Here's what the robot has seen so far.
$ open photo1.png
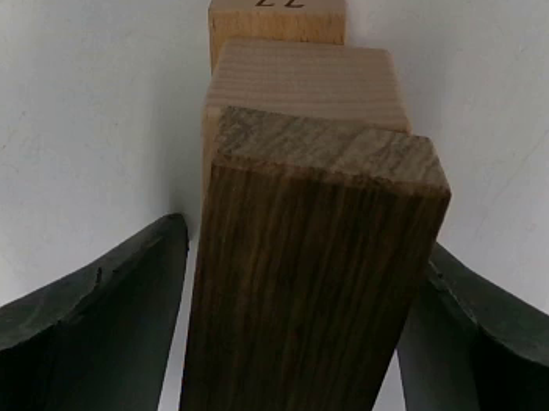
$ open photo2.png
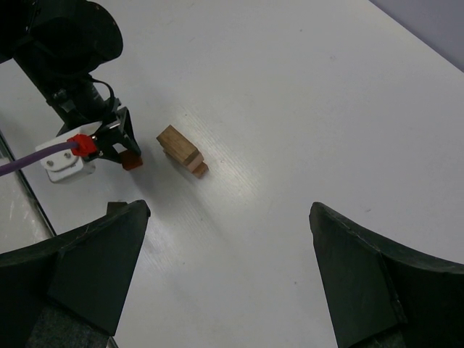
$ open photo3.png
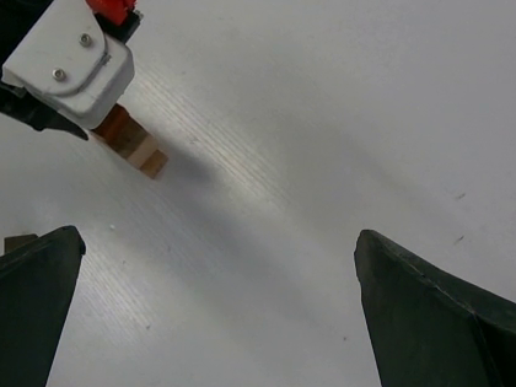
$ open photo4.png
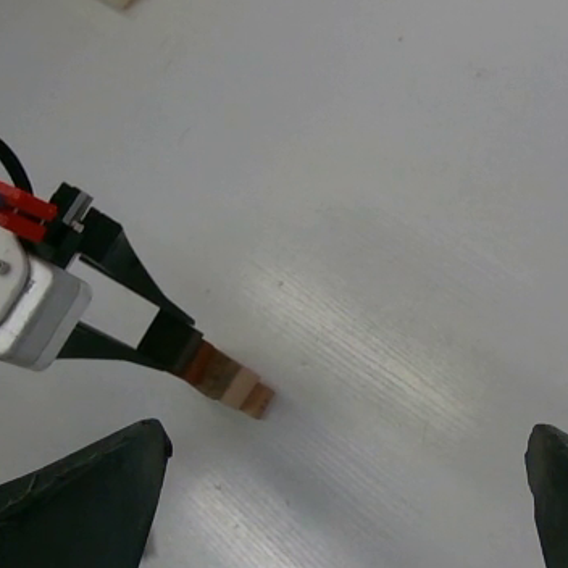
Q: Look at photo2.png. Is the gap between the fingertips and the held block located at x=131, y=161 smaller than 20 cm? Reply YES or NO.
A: NO.
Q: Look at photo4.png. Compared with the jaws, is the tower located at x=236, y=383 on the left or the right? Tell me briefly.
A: My answer: left.
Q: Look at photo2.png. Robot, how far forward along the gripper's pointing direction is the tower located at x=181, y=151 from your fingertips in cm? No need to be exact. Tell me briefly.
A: About 20 cm along the axis.
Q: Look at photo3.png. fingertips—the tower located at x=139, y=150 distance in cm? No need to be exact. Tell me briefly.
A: I estimate 27 cm.
